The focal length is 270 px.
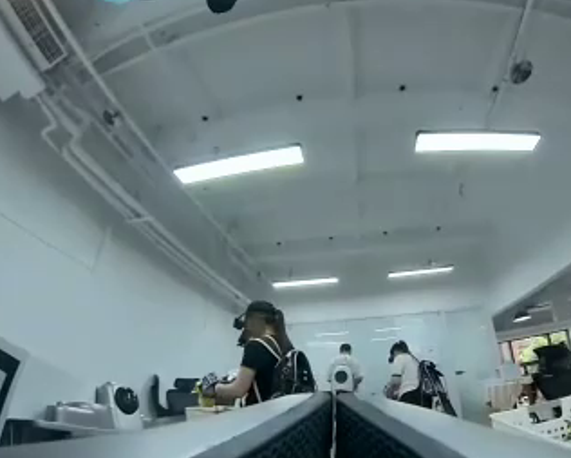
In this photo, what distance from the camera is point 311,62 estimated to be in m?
2.321

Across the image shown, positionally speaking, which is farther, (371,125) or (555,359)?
(371,125)

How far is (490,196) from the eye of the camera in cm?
356.1

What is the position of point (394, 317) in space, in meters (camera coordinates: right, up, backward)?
(2.217, -1.824, -5.083)

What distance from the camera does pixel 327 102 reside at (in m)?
2.690

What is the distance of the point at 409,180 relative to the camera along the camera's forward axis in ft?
11.735

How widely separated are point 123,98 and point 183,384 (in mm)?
3308

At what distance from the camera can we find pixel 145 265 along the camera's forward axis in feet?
11.819

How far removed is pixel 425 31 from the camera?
1.901m

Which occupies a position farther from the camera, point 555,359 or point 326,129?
point 326,129

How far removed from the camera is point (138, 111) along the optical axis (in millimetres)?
2798

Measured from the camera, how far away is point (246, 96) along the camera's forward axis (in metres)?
2.694

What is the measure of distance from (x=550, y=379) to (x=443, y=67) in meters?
2.776

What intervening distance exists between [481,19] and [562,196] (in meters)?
2.588

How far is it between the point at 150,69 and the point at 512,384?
5.658 metres

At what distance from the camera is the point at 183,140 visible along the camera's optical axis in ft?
10.477

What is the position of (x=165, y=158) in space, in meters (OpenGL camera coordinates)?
(-1.558, 0.911, -3.447)

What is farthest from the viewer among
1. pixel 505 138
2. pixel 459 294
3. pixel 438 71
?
pixel 459 294

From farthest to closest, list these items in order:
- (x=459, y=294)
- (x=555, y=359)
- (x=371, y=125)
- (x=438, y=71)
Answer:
(x=459, y=294) → (x=371, y=125) → (x=438, y=71) → (x=555, y=359)

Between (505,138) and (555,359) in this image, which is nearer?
(555,359)

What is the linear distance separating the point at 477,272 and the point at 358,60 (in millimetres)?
5093

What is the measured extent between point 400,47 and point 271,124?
1.524 metres

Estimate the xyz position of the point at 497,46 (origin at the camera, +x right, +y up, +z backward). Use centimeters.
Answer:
(185.4, 176.3, -180.3)
